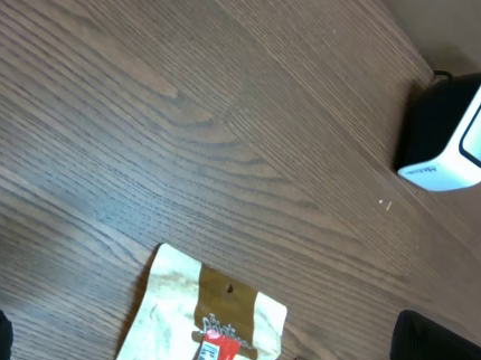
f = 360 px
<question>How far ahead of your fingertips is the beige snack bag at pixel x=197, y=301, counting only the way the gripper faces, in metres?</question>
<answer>0.15</answer>
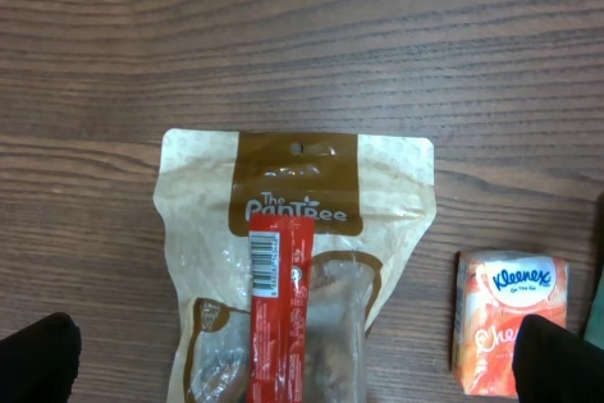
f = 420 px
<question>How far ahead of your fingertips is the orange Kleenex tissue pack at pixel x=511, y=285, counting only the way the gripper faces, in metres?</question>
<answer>0.10</answer>
